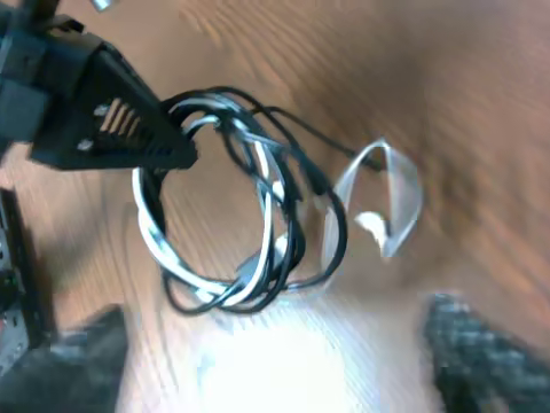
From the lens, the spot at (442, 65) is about 31.7 centimeters away.
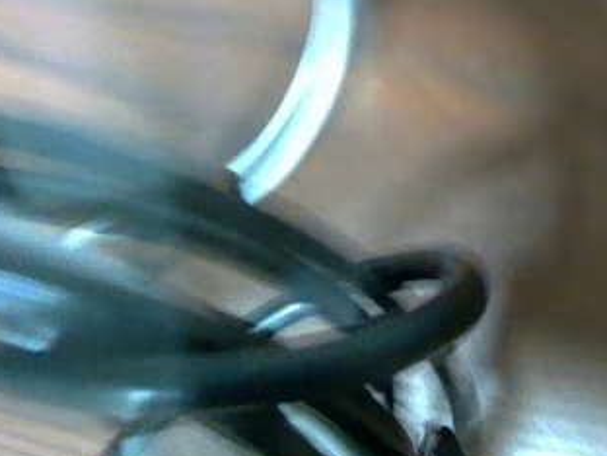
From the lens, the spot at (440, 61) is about 12.2 centimeters away.
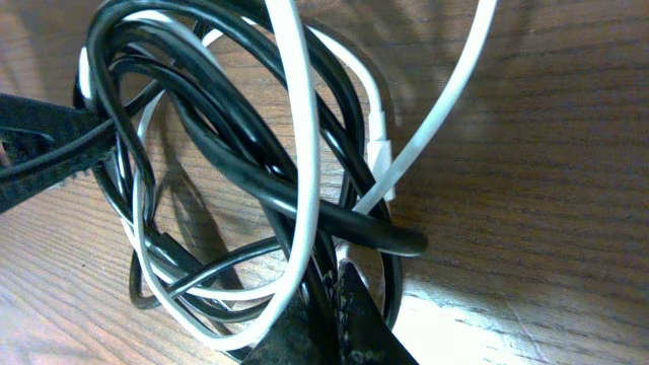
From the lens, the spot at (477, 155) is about 8.8 centimeters away.
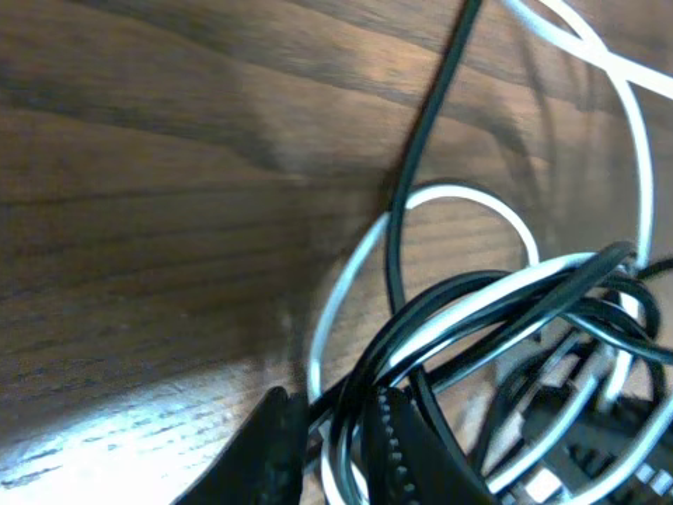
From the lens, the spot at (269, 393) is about 8.8 centimeters away.
